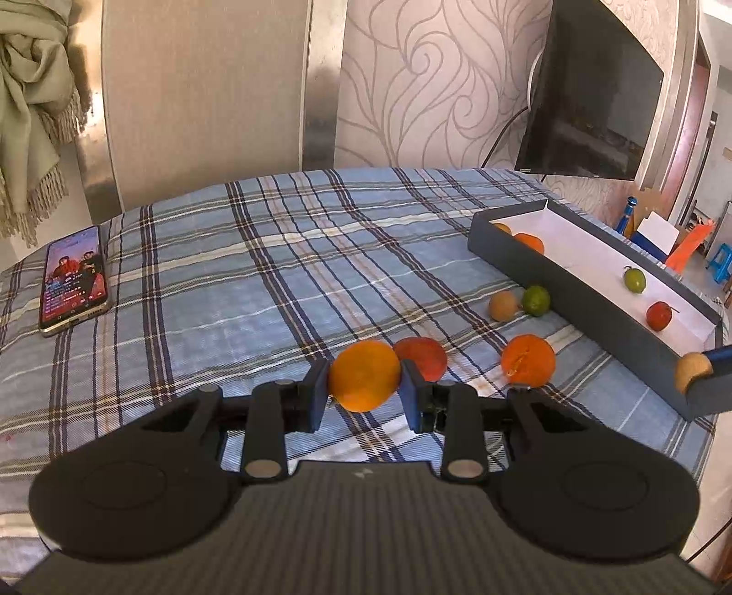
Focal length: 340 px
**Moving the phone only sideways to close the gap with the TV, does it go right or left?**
right

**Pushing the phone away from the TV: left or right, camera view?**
left

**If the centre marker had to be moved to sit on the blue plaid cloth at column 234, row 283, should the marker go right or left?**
left

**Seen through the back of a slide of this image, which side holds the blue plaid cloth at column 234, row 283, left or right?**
right

